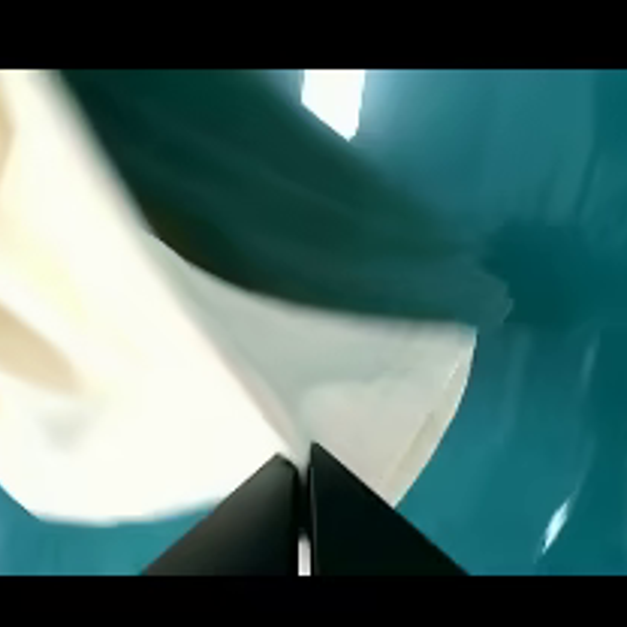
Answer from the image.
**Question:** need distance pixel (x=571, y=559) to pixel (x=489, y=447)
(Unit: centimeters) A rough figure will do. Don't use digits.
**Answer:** five centimetres

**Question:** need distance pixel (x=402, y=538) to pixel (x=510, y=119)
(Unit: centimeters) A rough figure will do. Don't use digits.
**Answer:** seventeen centimetres

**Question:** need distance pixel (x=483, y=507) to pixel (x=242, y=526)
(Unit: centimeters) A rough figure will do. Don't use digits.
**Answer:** nineteen centimetres

